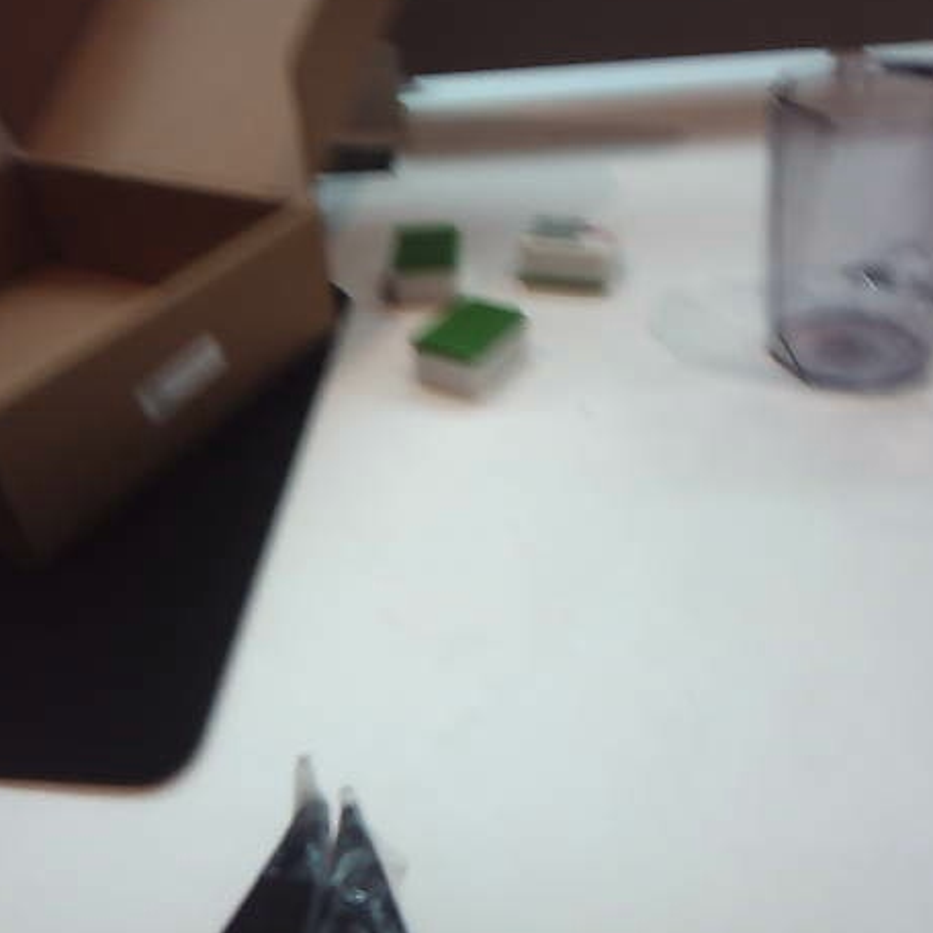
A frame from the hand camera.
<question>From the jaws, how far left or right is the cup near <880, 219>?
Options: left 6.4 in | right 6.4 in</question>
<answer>right 6.4 in</answer>
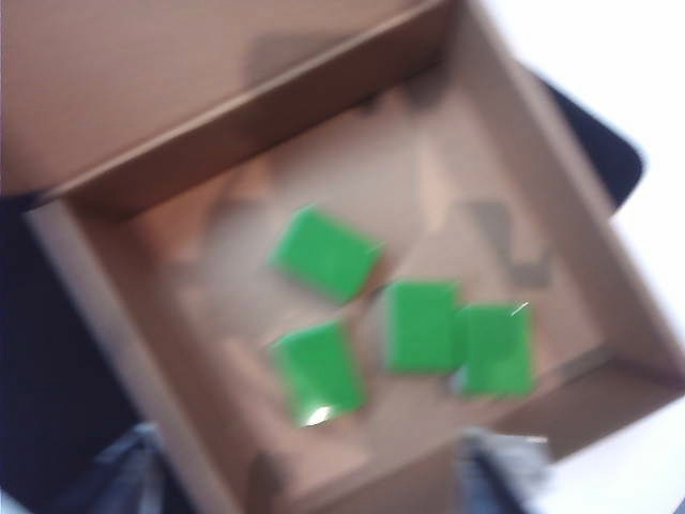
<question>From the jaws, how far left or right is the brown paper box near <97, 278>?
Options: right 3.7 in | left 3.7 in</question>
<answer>left 3.7 in</answer>
